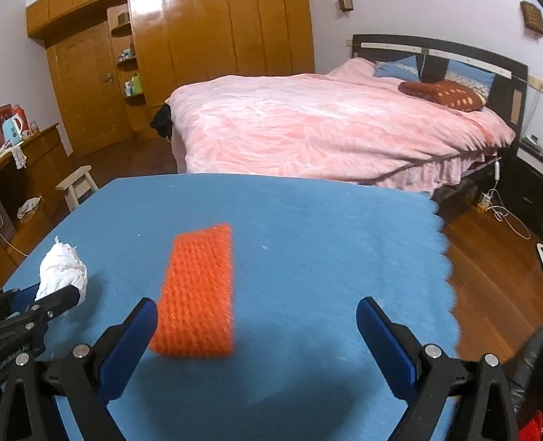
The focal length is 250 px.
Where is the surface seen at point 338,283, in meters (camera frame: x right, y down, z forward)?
(0.059, 0.055, 0.205)

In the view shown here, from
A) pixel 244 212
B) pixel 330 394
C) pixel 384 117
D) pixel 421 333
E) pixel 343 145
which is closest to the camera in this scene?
pixel 330 394

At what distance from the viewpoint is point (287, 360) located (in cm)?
15.3

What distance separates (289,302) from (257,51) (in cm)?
324.6

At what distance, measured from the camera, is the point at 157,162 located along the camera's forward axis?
1.929 metres

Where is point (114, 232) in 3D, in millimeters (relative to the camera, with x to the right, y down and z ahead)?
(-220, 15, 291)

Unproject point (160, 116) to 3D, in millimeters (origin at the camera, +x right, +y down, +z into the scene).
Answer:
(-762, -738, 1467)

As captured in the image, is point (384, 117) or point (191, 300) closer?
point (191, 300)

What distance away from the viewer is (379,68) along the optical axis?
5.454ft

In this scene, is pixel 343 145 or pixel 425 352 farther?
pixel 343 145

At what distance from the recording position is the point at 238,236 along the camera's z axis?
26.5cm

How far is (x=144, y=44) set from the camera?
1937 millimetres

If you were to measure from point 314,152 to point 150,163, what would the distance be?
1.875 metres

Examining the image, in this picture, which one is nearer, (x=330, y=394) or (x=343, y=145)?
(x=330, y=394)

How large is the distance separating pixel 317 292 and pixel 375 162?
471mm

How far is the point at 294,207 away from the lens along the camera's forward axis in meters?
0.301

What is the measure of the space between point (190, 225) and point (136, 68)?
10.120ft

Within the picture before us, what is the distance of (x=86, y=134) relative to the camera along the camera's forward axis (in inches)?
101.29

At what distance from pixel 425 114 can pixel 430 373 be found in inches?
36.61

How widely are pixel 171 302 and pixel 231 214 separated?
14.4 centimetres

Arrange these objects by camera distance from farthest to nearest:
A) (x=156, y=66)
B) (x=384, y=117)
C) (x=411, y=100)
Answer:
(x=156, y=66) > (x=411, y=100) > (x=384, y=117)

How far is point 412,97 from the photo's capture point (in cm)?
108.5

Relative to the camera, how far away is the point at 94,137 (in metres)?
2.657
